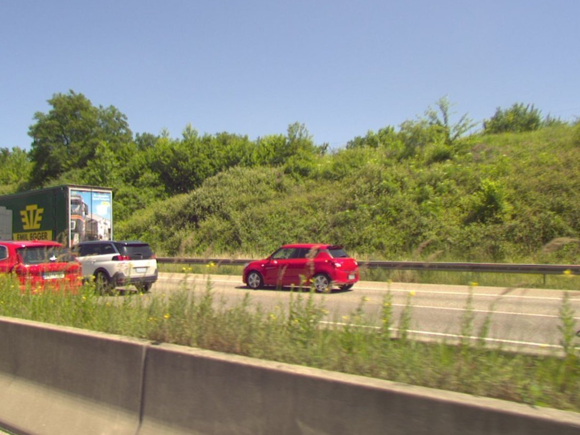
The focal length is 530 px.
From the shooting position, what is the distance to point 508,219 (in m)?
24.2

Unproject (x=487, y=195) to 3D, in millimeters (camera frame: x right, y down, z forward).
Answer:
(8400, -900, 24834)

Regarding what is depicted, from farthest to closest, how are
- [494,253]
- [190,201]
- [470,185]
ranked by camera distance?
1. [190,201]
2. [470,185]
3. [494,253]

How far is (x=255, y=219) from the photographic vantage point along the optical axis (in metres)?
30.9

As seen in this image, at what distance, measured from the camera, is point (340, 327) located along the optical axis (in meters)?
10.2

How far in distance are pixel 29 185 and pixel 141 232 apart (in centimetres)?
3215

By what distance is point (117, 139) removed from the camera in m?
52.6

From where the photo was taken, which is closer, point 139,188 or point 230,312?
point 230,312

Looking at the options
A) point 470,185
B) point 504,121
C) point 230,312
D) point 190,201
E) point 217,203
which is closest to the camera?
point 230,312

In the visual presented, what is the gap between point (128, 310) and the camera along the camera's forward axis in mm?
12650

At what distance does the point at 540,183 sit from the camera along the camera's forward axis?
82.9 feet

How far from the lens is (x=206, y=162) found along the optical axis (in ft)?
134

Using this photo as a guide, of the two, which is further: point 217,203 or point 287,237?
point 217,203

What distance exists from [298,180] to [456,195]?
437 inches

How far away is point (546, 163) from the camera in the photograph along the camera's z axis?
26856mm

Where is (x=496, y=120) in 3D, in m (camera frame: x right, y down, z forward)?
(13.34, -6.18, 38.08)

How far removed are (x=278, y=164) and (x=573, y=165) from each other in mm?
17815

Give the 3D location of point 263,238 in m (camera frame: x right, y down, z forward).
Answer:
(-1.53, 1.12, 30.05)

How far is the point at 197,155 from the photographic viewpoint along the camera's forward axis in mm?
41344

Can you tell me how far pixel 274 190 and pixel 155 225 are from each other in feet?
27.9

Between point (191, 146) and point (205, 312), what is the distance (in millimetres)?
30332

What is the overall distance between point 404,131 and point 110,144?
99.7 feet

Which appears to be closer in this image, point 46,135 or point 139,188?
point 139,188
